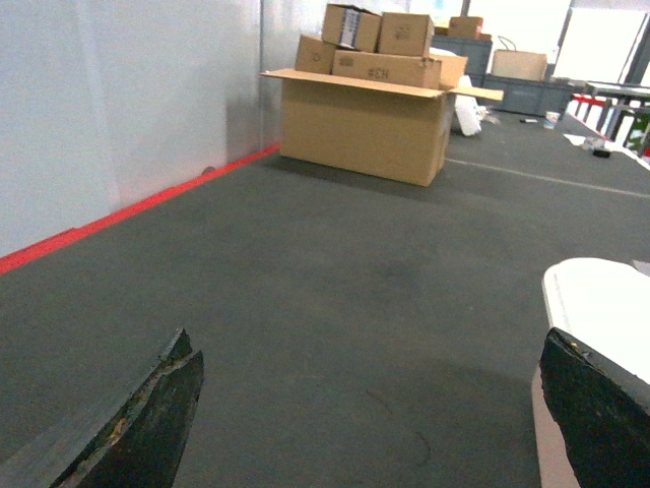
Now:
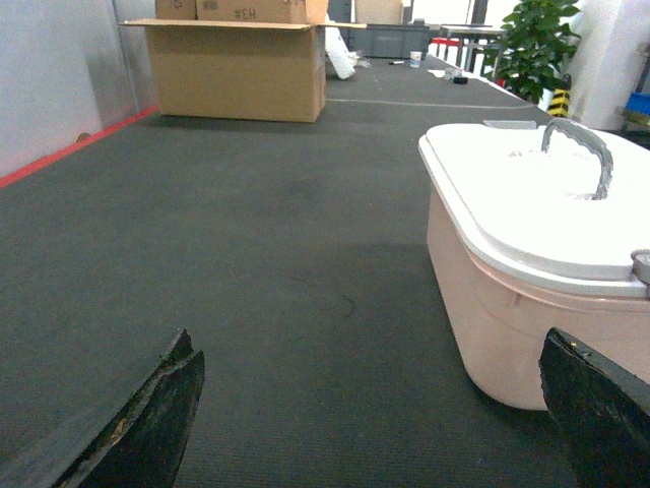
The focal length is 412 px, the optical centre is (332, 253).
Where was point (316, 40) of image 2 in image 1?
[445, 106]
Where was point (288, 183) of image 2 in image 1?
[387, 260]
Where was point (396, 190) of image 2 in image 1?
[504, 293]
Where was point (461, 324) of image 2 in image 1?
out of view
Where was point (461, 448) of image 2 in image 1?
out of view
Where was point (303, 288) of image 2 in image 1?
[376, 409]
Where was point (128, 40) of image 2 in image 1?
[266, 85]
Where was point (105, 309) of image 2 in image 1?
hidden
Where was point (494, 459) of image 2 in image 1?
out of view
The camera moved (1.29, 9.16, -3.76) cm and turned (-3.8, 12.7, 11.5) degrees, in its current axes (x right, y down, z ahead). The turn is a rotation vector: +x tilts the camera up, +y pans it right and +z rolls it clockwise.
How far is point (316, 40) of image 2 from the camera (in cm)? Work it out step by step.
Same point in image 1: (445, 106)
Lens distortion: small
Corrected for the turn = (445, 106) rotated by (3.8, -12.7, -11.5) degrees = (319, 68)
Parallax in y = 68 - 40 = 28 px
Pixels from centre = 68 - 253 = -185 px
Depth = (focal length · move down - pixels from centre · move ahead) / parallax = (412 · 9.16 - (-185) · (-3.76)) / 28 = (3773.92 - 695.6) / 28 = 3078.32 / 28 = 109.9 cm
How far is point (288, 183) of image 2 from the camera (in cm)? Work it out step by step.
Same point in image 1: (387, 260)
Lens distortion: small
Corrected for the turn = (387, 260) rotated by (3.8, -12.7, -11.5) degrees = (293, 231)
Parallax in y = 231 - 183 = 48 px
Pixels from centre = 231 - 253 = -22 px
Depth = (focal length · move down - pixels from centre · move ahead) / parallax = (412 · 9.16 - (-22) · (-3.76)) / 48 = (3773.92 - 82.72) / 48 = 3691.2 / 48 = 76.9 cm
